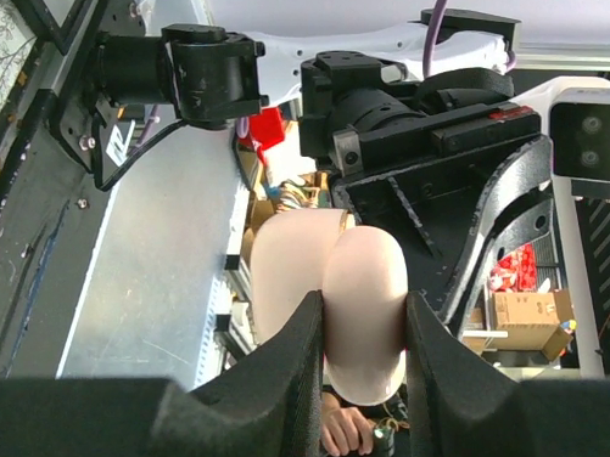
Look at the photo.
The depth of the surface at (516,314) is 3575 millimeters.
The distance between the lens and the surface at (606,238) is 4030 millimeters.
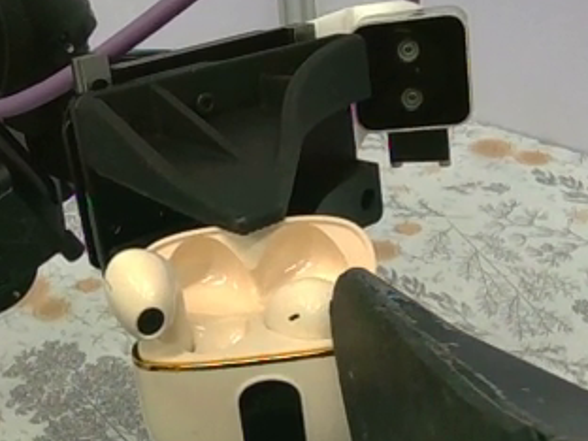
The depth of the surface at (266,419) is 163 millimeters.
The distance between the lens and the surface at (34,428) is 514 millimeters.
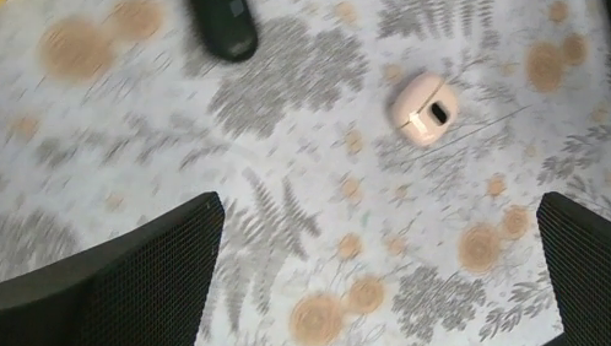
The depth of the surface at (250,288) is 377 millimeters.
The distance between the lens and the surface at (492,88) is 427 millimeters.
